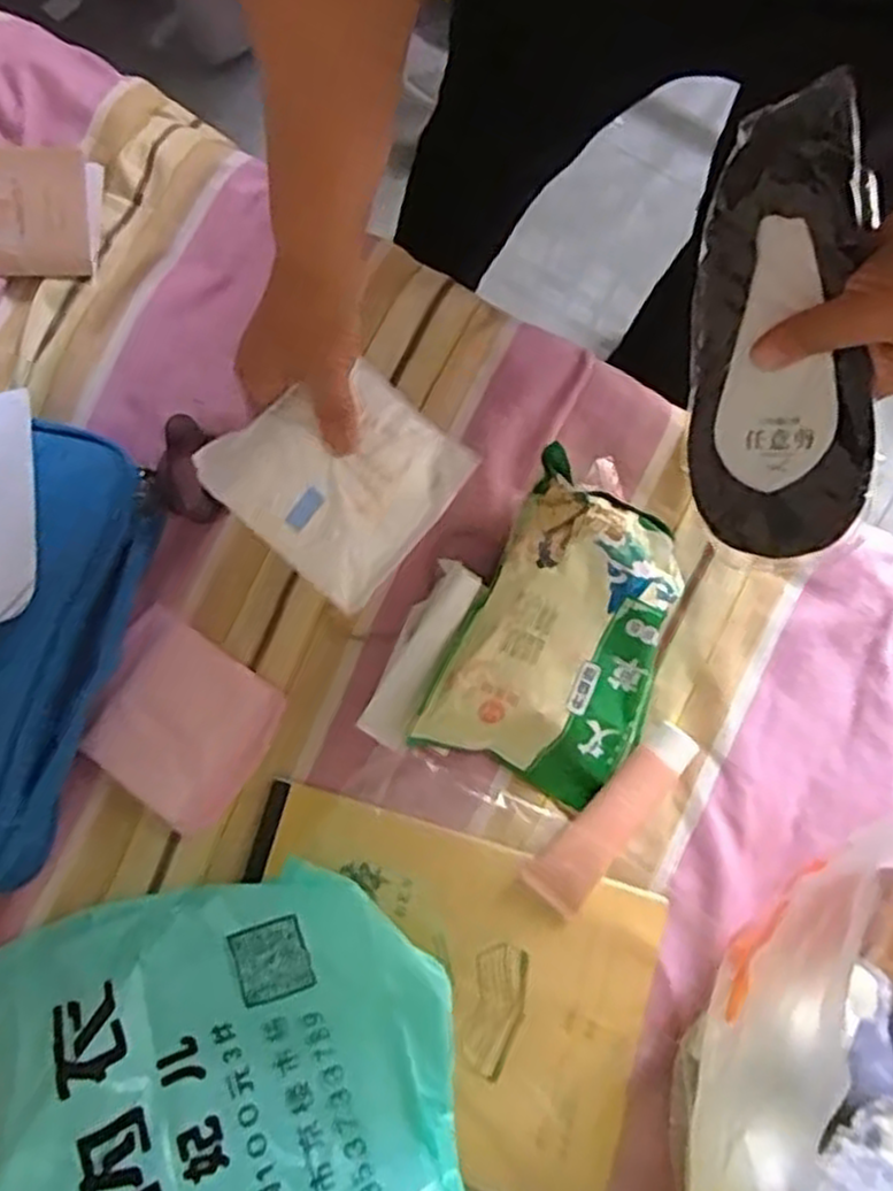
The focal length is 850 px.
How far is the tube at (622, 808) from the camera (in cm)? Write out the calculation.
Endpoints: (689, 737), (542, 899)
Real span ≈ 13.7 cm
Span in pixels = √((689 - 542)² + (899 - 737)²) = 219 px
Distance = focal length · real span / span in pixels = 850 · 13.7 / 219 = 53.2 cm
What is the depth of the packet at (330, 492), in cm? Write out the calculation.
Endpoints: (216, 438), (386, 583)
Real span ≈ 13.2 cm
Span in pixels = √((386 - 216)² + (583 - 438)²) = 223 px
Distance = focal length · real span / span in pixels = 850 · 13.2 / 223 = 50.3 cm
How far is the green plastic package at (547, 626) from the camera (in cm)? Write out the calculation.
Endpoints: (557, 440), (411, 744)
Real span ≈ 21.0 cm
Span in pixels = √((557 - 411)² + (744 - 440)²) = 337 px
Distance = focal length · real span / span in pixels = 850 · 21.0 / 337 = 53.0 cm
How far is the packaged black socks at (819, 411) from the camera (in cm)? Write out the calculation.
Endpoints: (797, 90), (785, 560)
Real span ≈ 22.8 cm
Span in pixels = √((797 - 785)² + (560 - 90)²) = 470 px
Distance = focal length · real span / span in pixels = 850 · 22.8 / 470 = 41.2 cm
